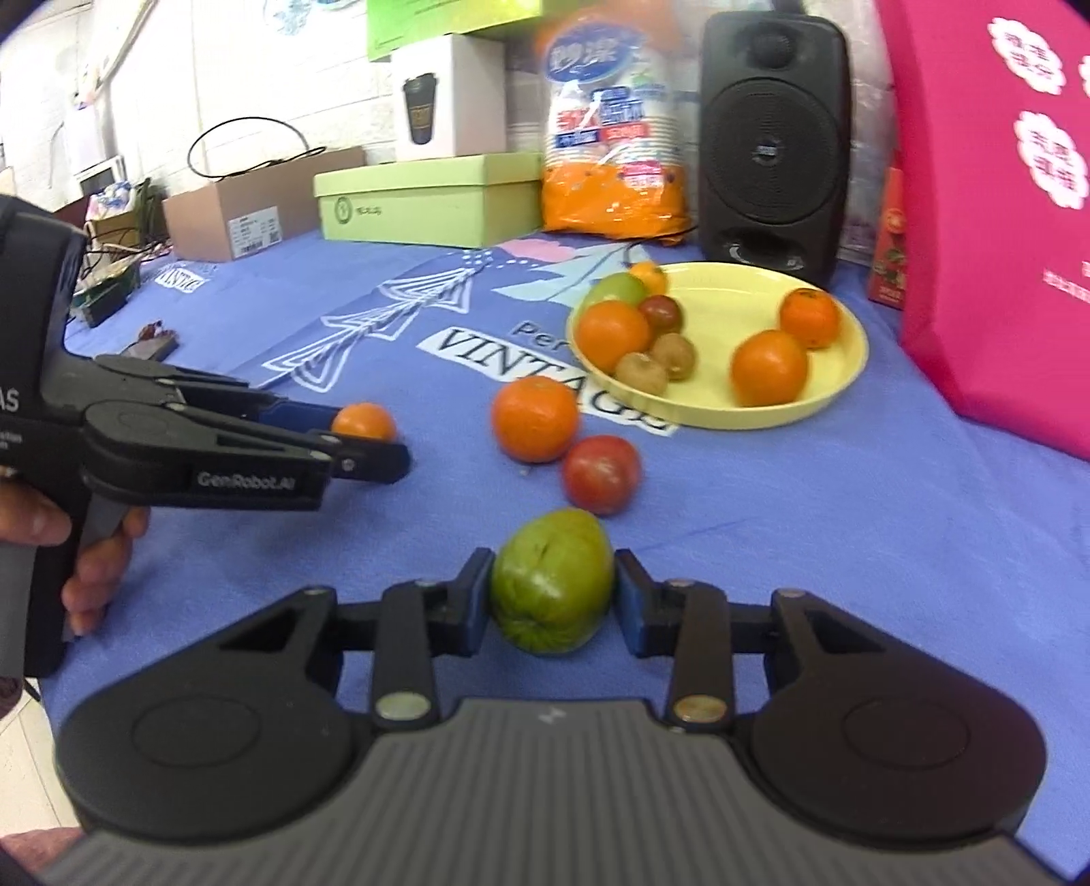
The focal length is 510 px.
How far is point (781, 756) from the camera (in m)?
0.04
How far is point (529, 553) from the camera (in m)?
0.12
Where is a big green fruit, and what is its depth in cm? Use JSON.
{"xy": [554, 570], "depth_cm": 11.6}
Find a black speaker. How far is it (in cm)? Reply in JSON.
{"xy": [774, 72], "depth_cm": 29.7}
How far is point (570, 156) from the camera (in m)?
0.47
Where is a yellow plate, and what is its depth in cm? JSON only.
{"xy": [728, 302], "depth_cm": 36.6}
